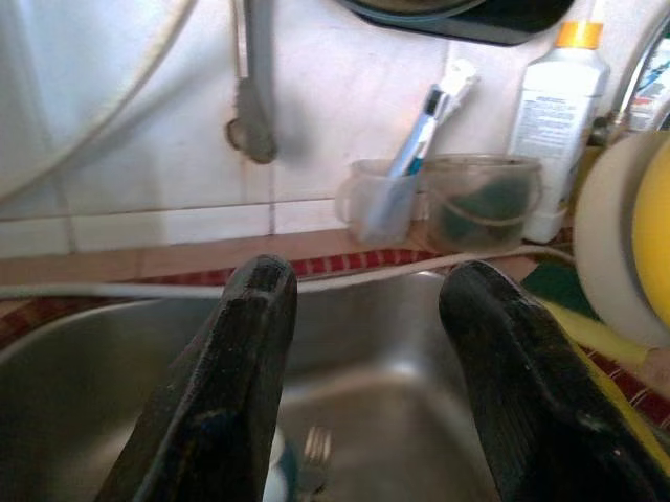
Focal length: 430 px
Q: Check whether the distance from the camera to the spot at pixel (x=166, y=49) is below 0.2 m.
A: Nope.
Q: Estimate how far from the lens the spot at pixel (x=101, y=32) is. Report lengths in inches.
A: 12.9 in.
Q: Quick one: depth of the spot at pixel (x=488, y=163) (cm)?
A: It's roughly 47.0 cm from the lens.
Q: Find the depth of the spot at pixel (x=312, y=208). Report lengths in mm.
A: Around 464 mm.
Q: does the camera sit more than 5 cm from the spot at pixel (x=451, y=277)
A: Yep.
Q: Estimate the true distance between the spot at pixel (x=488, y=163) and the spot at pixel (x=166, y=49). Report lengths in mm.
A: The distance is about 339 mm.
